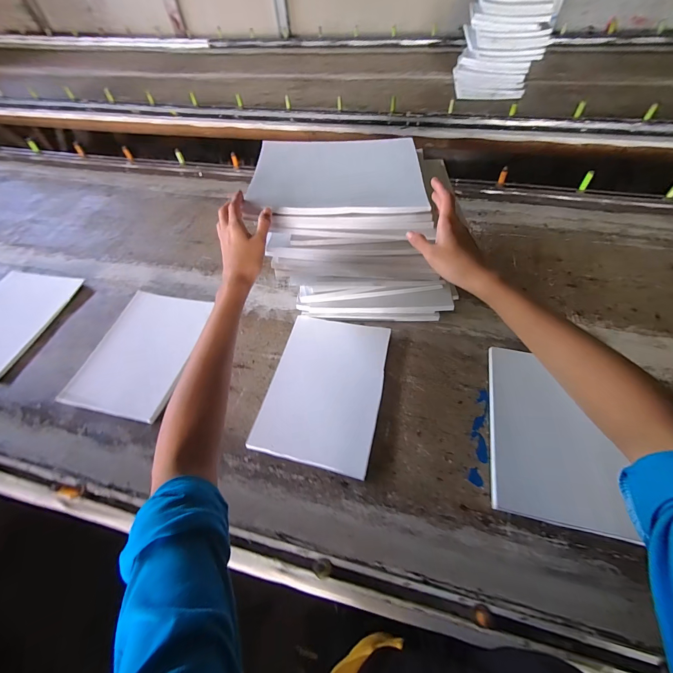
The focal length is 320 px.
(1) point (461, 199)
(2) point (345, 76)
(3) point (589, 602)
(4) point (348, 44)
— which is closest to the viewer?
(3) point (589, 602)

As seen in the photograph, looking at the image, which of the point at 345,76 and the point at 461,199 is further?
the point at 345,76

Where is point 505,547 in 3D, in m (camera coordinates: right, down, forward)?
(0.233, 0.290, 0.442)

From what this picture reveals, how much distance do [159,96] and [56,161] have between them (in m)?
0.53

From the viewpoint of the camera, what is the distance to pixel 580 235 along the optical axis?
29.49 inches

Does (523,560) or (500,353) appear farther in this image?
(500,353)

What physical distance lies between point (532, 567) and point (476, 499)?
9.7 cm

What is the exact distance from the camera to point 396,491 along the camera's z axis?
1.600 feet

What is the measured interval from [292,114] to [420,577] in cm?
137.7

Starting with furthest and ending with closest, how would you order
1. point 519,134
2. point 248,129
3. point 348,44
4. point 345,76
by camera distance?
1. point 348,44
2. point 345,76
3. point 248,129
4. point 519,134

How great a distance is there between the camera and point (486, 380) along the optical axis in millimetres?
569

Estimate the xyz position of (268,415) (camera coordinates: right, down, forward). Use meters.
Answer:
(-0.117, 0.136, 0.555)

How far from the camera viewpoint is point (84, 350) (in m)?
0.67

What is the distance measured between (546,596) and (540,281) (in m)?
0.55

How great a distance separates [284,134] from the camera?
4.026ft

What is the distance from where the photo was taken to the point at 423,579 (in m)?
0.42

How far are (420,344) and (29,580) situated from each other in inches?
59.60

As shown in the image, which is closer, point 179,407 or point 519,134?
point 179,407

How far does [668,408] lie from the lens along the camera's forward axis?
0.851ft

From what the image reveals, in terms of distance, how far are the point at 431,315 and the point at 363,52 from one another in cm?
154.8

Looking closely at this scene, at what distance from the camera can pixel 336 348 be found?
24.46 inches

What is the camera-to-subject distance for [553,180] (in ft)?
3.89

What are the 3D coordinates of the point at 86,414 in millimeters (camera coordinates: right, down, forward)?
(-457, 142, 589)
